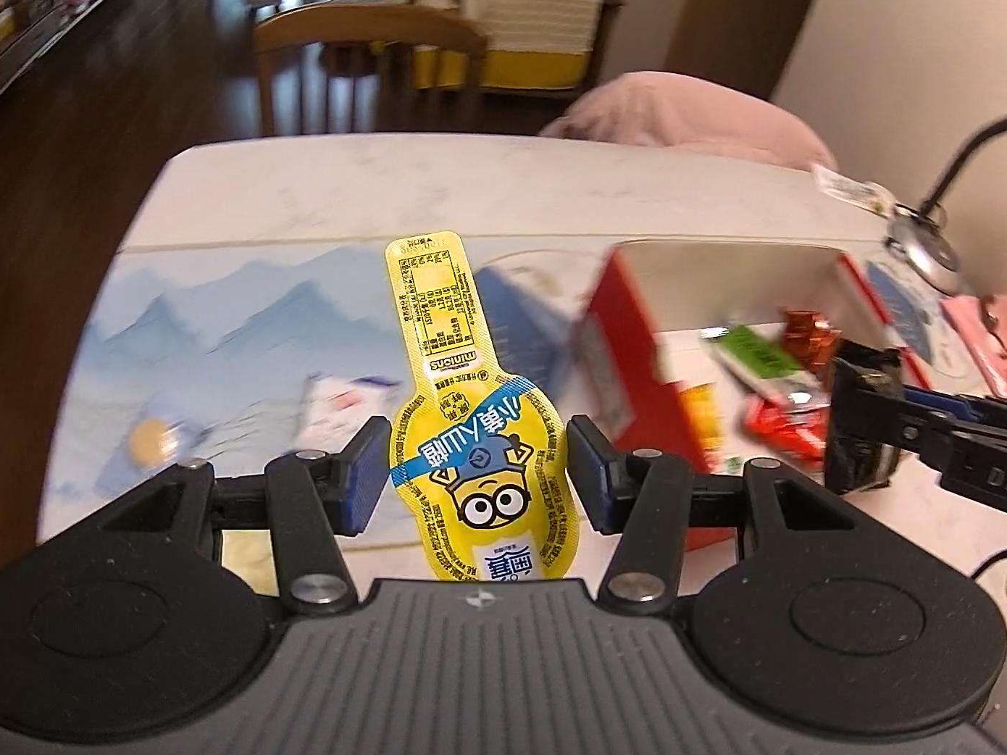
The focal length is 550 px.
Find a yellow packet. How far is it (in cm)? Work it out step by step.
Position in the image: (478, 438)
Edges: (395, 420), (546, 397)
Apparent span = √((546 − 395)² + (420 − 397)²) = 153 px
Physical span ≈ 4.3 cm
Distance from the camera = focal length × physical span / apparent span = 550 × 4.3 / 153 = 15.5 cm
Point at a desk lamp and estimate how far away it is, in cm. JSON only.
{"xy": [913, 232], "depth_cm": 68.9}
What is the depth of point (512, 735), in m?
0.038
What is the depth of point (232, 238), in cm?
47.7
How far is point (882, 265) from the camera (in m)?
0.651
